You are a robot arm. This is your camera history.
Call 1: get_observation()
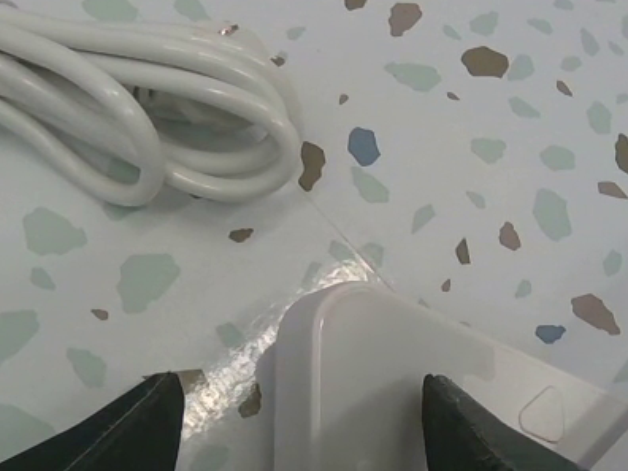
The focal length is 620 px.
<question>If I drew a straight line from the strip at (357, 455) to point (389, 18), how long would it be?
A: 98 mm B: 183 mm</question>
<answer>B</answer>
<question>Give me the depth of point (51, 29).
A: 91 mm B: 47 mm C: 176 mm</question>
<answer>C</answer>
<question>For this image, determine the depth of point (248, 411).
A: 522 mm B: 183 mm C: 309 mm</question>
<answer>B</answer>
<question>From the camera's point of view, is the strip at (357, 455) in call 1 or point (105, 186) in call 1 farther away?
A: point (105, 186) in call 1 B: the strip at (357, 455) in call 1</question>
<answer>A</answer>
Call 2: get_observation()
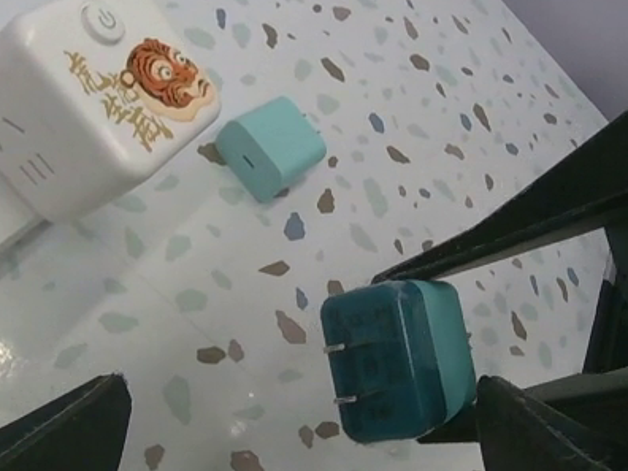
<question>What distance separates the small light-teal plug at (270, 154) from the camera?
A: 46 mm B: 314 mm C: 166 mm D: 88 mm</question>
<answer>B</answer>
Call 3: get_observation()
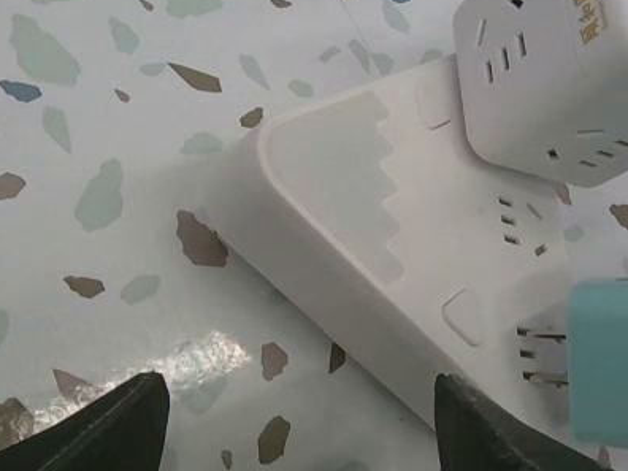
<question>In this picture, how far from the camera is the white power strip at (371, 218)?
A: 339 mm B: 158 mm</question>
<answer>B</answer>
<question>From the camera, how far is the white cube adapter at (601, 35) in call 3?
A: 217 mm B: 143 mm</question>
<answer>B</answer>
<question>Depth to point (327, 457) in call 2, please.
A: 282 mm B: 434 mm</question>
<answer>A</answer>
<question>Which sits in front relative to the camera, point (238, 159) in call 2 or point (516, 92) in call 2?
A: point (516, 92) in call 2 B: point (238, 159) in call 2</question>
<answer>B</answer>
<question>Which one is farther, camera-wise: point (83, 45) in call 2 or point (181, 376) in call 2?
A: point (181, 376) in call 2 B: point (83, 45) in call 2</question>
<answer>A</answer>
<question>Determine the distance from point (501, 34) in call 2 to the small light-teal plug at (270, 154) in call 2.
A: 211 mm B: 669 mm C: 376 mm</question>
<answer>C</answer>
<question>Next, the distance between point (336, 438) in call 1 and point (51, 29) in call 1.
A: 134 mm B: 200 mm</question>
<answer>A</answer>
